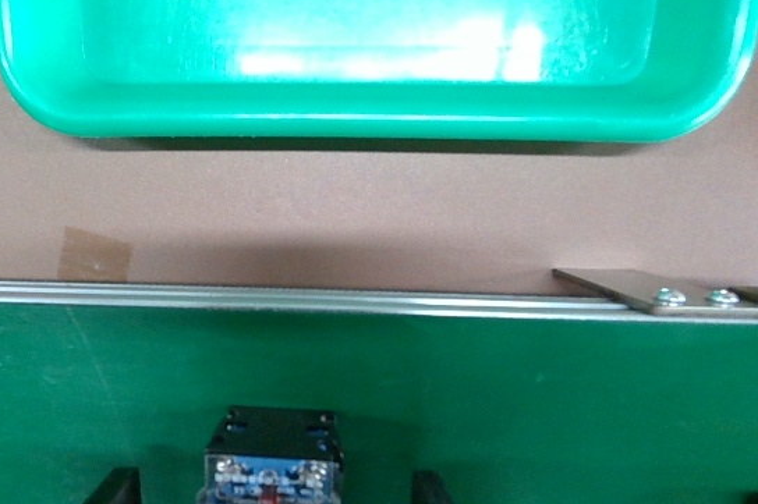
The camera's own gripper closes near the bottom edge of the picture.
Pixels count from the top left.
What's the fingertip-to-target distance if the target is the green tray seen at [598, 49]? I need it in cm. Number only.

19

